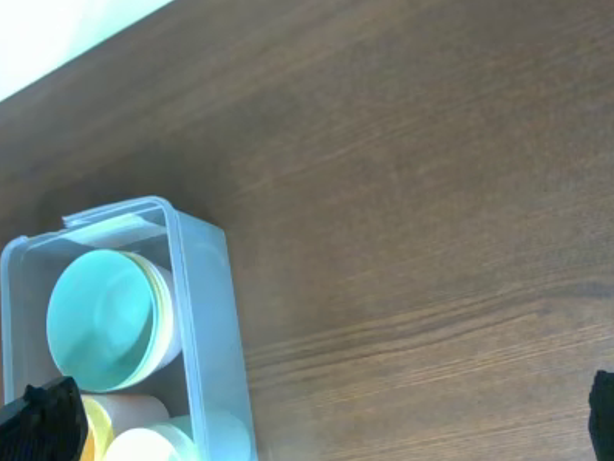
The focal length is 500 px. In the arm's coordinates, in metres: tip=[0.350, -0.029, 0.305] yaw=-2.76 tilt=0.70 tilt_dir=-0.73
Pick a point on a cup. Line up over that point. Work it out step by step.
Cup: at (115, 339)
Spot straight below the gripper: (469, 337)
Error right in the image ≈ -0.321 m
Error up in the image ≈ -0.009 m
Image right, in the arm's axes = (cos(yaw), sin(yaw)) = (cos(-2.76), sin(-2.76)) = (-0.928, -0.372)
Image up, in the arm's axes = (-sin(yaw), cos(yaw)) = (0.372, -0.928)
Move = error right × image right + error up × image up = -0.321 × (-0.928, -0.372) + (-0.009) × (0.372, -0.928) = (0.295, 0.128) m
New position = tip + move = (0.350, -0.029) + (0.295, 0.128) = (0.645, 0.099) m
Distance to move = √(0.295² + 0.128²) = 0.322 m
Lined up already (within 0.02 m)? 0.322 ≥ 0.02, so no
